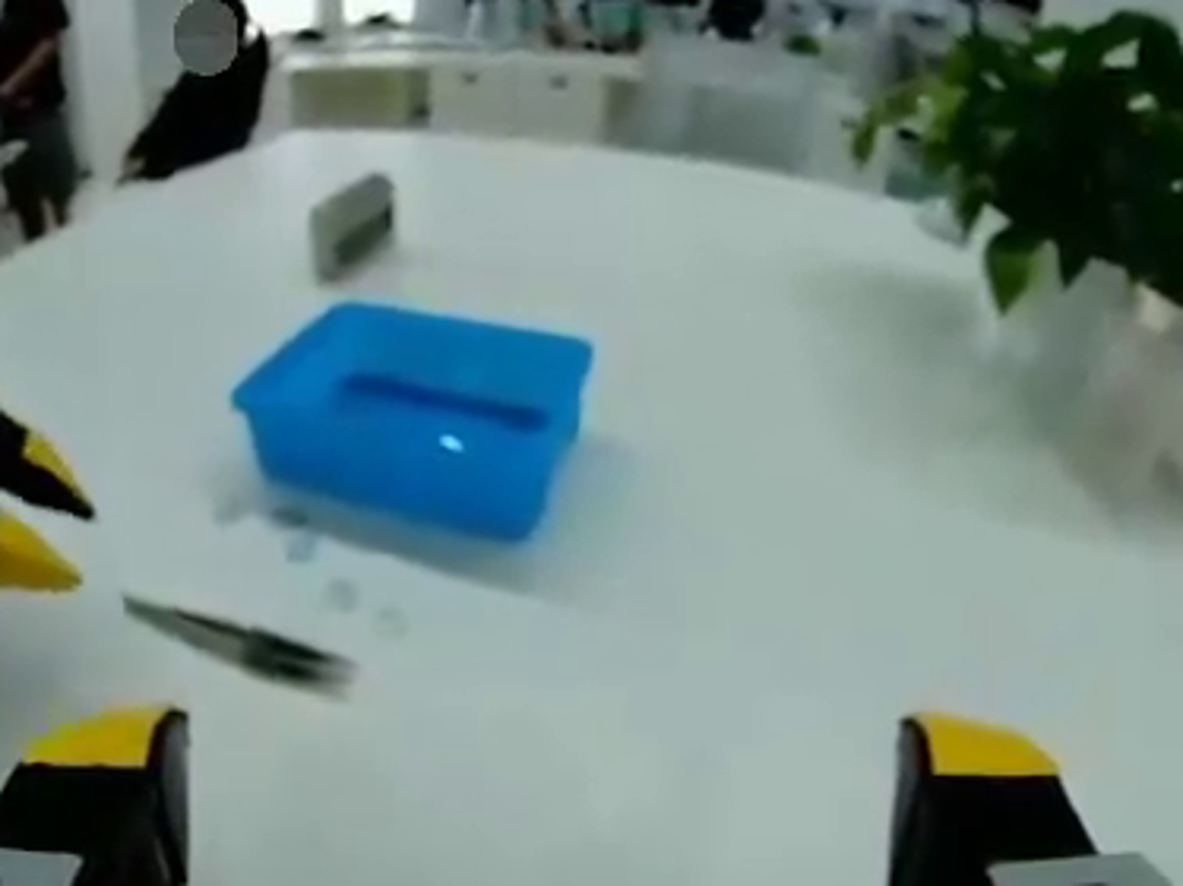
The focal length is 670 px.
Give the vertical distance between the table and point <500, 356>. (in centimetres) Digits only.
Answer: 3.8
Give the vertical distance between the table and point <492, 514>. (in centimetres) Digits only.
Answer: 1.8
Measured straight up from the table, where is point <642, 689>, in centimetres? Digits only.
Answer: 0.0
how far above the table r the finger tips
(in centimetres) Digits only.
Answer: 11.7
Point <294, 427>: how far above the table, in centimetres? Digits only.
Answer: 4.2
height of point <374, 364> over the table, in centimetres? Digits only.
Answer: 1.7
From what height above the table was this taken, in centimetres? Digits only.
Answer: 23.6
